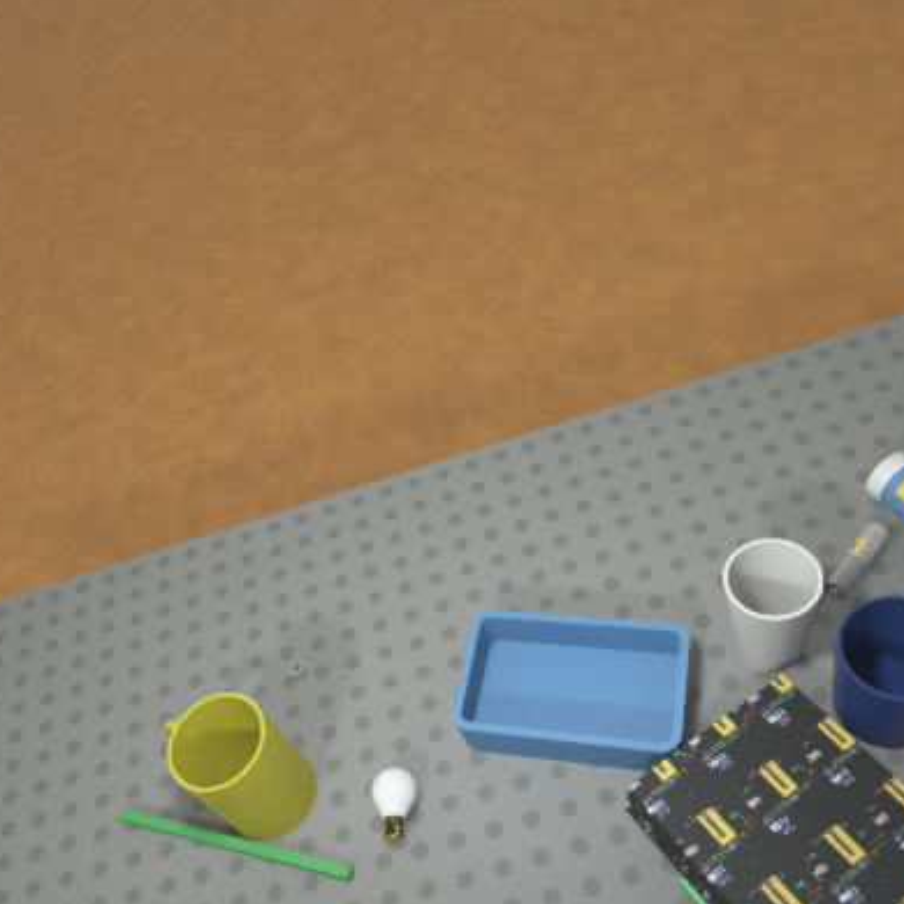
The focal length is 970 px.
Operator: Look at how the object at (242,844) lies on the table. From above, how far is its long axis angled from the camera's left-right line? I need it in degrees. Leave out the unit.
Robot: 17
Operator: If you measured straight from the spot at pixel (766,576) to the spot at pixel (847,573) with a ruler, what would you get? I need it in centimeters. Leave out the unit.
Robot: 8.3
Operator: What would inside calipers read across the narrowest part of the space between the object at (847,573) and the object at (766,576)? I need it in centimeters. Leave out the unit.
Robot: 4.2
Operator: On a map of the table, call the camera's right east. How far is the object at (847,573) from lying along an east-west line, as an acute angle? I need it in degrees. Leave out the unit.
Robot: 48
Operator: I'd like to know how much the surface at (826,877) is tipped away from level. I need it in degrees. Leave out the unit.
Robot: 9
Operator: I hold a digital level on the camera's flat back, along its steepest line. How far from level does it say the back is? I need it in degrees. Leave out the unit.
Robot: 42
